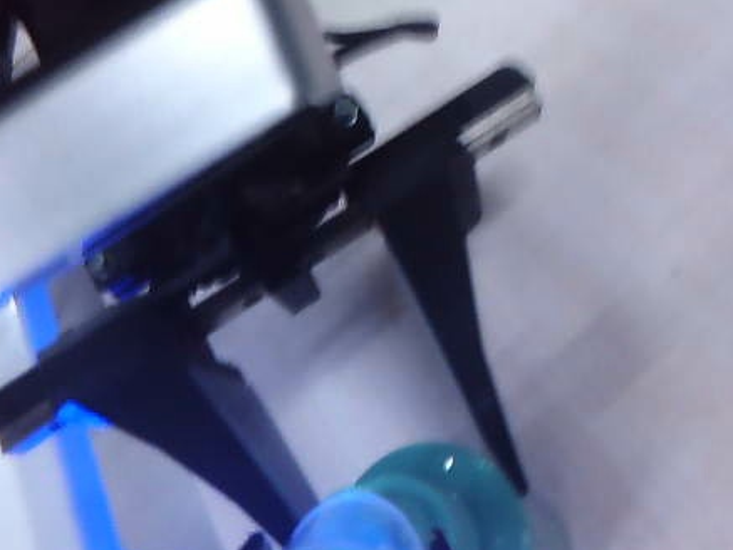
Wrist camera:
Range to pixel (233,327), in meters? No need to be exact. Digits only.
0.30
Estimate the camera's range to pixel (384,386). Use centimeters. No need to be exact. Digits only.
27
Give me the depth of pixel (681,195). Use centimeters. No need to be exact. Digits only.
24
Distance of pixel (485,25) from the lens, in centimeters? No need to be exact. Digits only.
30
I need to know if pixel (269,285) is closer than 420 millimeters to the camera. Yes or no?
yes
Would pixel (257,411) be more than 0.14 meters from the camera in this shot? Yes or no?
yes
